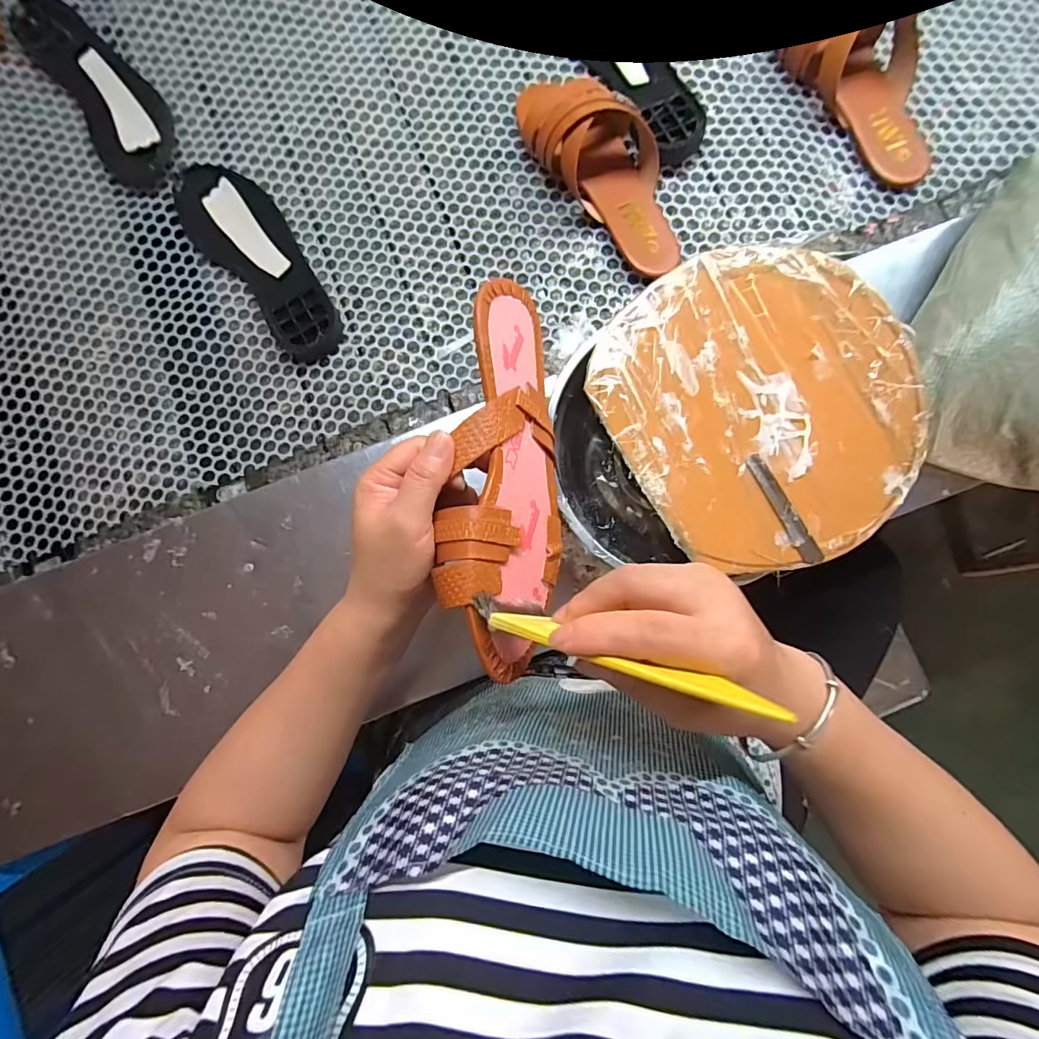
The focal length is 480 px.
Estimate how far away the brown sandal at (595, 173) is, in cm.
45.6
